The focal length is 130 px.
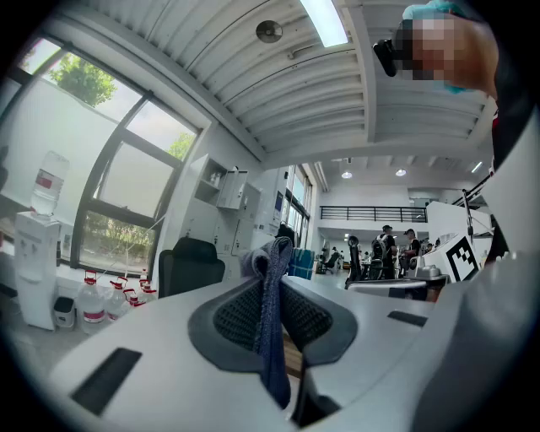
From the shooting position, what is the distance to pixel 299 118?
1.67 meters

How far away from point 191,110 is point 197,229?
1.66 metres

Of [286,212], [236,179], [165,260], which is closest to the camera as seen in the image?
[165,260]

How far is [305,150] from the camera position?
2.10m

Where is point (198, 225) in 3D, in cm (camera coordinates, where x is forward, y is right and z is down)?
(108.6, -65.2, 10.4)

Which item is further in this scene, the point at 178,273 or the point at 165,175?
the point at 165,175

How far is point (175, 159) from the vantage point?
1.43 m

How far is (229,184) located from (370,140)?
207.0 centimetres

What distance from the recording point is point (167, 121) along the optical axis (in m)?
1.28

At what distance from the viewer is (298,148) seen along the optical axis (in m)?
2.20

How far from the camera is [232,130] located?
1.83 metres

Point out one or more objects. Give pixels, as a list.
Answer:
- ceiling [253, 84]

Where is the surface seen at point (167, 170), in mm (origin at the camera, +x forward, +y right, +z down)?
(1419, -1387, -603)

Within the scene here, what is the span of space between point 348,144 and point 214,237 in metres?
2.27

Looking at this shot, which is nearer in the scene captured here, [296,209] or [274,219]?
[274,219]

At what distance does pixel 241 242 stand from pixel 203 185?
814mm

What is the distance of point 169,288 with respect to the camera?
734mm

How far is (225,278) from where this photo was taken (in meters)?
1.35
